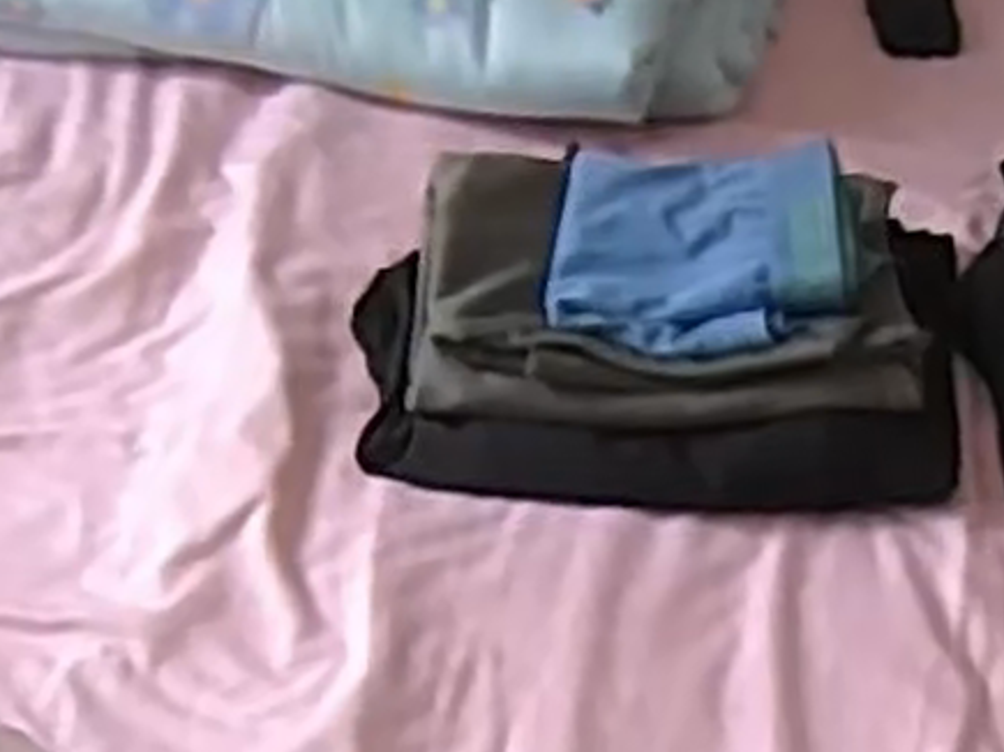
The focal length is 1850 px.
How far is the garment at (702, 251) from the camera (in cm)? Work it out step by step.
Opposite edges: (551, 251), (859, 251)
Physical span ≈ 14.9 cm
Span in the image = 859 − 551 = 308 px
Distance = focal length × physical span ÷ span in the image = 1850 × 14.9 ÷ 308 = 89.5 cm
